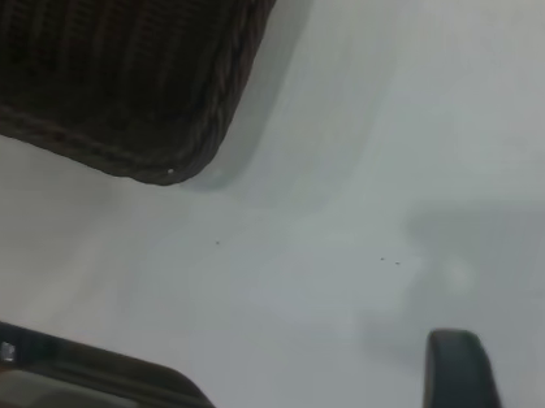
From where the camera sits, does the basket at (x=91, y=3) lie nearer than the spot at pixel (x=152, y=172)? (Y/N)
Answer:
N.
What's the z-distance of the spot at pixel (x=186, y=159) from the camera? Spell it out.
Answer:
Forty-two centimetres.
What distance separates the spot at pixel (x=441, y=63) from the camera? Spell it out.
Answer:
Fifty centimetres.
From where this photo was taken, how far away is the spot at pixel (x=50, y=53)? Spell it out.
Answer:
Fifty-two centimetres.
